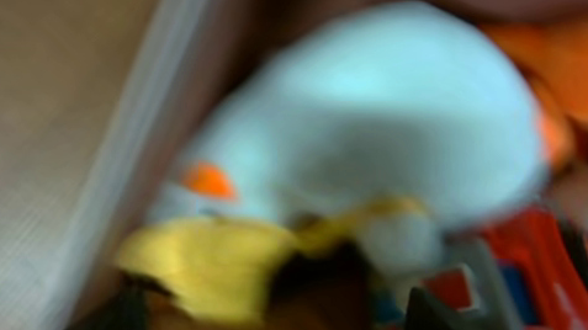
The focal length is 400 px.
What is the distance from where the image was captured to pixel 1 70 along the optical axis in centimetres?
16.2

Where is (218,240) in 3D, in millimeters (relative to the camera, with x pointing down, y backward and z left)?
(23, -122, 23)

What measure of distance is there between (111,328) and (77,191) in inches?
4.40

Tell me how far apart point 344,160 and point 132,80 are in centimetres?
9.9

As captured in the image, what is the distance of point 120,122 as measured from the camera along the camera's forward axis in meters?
0.166

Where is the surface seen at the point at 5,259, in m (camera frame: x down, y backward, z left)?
(0.042, -0.171, 0.128)

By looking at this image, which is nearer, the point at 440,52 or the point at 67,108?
the point at 440,52

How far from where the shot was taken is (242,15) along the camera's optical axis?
16.3cm

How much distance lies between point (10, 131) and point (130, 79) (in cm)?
5.6

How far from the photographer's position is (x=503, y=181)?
12.1cm

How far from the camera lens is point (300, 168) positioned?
12.4cm

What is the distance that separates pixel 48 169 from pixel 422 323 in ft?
0.520

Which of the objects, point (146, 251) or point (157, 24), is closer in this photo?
point (146, 251)

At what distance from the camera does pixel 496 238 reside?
0.119 metres

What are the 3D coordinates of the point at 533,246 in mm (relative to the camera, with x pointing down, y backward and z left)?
(24, -117, -69)

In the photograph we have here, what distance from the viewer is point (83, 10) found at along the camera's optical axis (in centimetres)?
16.1

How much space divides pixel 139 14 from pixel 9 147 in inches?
3.15

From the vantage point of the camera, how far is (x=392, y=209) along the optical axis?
0.395 feet

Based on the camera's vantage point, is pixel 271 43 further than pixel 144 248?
Yes

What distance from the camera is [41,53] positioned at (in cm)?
16.2
